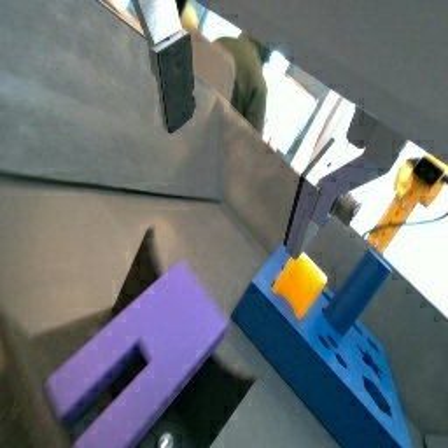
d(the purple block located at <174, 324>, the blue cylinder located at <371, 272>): 315 mm
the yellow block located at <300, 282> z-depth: 359 mm
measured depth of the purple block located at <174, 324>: 181 mm
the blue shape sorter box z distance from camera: 315 mm
